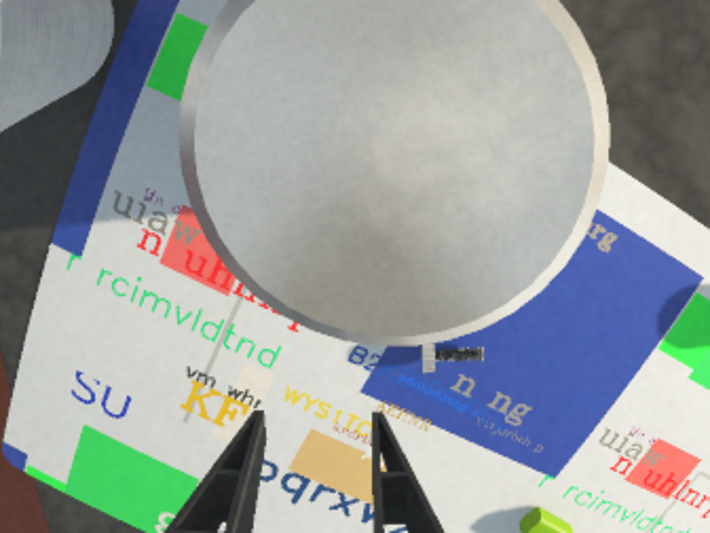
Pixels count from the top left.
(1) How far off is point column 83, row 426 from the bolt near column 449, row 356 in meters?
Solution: My estimate is 0.157m.
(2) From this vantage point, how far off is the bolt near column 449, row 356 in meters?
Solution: Roughly 0.231m.
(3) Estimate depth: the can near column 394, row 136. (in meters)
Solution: About 0.104m from the camera.
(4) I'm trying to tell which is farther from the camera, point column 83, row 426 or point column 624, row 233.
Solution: Point column 83, row 426, it's more distant.
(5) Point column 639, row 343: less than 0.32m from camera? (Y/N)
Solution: Y
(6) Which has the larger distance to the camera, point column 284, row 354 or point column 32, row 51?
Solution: I think point column 284, row 354.
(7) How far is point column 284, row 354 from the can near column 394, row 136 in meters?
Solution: Roughly 0.152m.
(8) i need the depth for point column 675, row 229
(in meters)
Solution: The depth is 0.218m.
